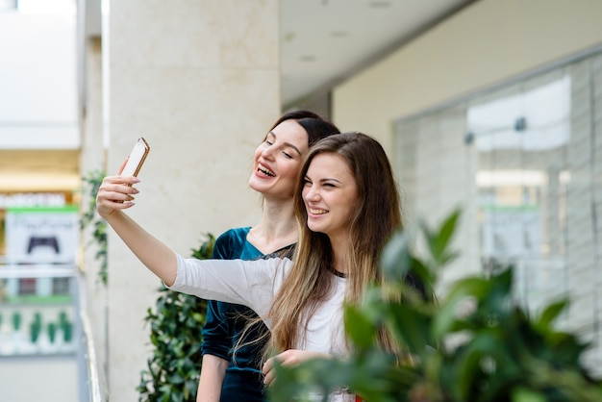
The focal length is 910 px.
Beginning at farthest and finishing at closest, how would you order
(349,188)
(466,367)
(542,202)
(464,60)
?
(464,60) > (542,202) > (349,188) > (466,367)

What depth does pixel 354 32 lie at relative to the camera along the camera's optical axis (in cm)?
1177

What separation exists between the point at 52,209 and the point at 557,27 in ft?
40.7

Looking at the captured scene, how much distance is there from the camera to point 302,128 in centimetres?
270

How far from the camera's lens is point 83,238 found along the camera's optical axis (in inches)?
589

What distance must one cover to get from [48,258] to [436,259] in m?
17.2

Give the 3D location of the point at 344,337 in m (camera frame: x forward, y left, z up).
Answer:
(2.15, -0.10, -0.32)

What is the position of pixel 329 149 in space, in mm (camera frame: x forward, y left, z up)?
(2324, -73, 132)

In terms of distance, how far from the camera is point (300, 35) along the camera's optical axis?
39.4 ft

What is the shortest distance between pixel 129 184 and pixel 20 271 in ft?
33.3

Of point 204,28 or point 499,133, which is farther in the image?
point 499,133

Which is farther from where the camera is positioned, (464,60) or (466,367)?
(464,60)

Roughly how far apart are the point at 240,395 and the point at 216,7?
8.94 ft

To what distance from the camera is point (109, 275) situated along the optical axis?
15.9 feet

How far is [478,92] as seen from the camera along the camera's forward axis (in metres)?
10.2

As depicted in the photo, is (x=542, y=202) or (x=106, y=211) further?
(x=542, y=202)

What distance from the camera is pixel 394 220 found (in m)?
2.37

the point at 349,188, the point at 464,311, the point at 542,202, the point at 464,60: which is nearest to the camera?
the point at 464,311

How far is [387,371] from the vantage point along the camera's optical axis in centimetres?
89

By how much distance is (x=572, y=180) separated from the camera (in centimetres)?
812

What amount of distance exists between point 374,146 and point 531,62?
22.1 feet

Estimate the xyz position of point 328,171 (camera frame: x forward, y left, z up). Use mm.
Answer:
(2293, -69, 74)

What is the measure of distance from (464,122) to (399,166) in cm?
243
